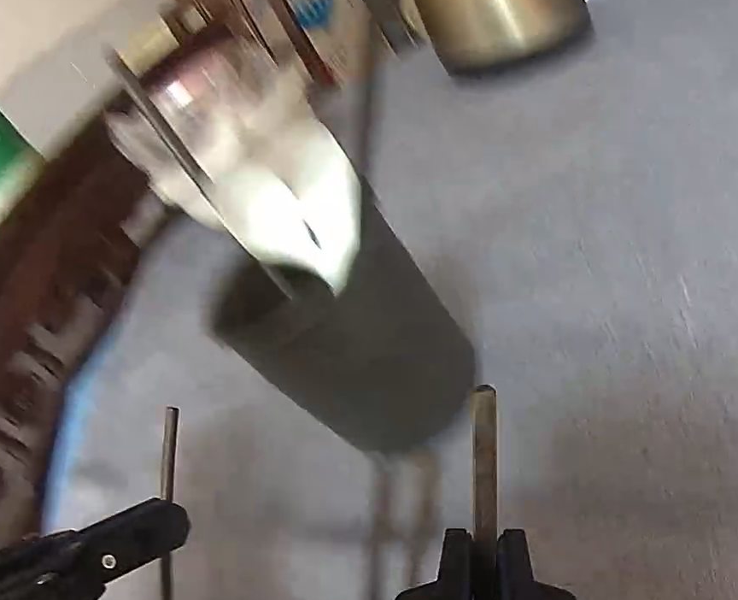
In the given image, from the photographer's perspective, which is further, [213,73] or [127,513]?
[213,73]

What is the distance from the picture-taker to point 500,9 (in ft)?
1.28

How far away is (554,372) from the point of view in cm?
21.1

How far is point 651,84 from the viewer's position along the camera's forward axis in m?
0.32

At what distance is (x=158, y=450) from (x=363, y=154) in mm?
297

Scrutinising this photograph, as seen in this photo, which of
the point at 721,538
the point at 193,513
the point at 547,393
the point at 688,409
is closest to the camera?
the point at 721,538

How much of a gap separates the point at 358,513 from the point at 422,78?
0.46 metres

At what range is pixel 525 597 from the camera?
81mm

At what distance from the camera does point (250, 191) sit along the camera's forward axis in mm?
205

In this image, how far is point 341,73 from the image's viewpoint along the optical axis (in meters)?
1.97

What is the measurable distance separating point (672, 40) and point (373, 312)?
1.256 ft

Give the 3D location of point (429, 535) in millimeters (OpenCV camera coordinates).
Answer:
(22, 93, 192)

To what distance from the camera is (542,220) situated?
279mm

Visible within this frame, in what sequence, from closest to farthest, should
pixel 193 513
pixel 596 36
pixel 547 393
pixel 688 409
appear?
pixel 688 409 → pixel 547 393 → pixel 193 513 → pixel 596 36

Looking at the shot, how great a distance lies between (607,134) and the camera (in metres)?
0.30

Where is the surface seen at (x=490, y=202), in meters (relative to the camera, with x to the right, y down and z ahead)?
(0.072, -0.061, 0.314)

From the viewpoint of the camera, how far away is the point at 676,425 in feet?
0.54

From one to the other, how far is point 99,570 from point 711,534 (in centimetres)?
19.9

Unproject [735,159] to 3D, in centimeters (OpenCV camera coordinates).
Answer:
(19.4, -9.0, 23.4)

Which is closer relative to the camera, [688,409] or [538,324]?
[688,409]

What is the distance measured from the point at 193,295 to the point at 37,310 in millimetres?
208

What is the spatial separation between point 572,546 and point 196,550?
0.679 ft

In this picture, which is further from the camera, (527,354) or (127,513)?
(527,354)
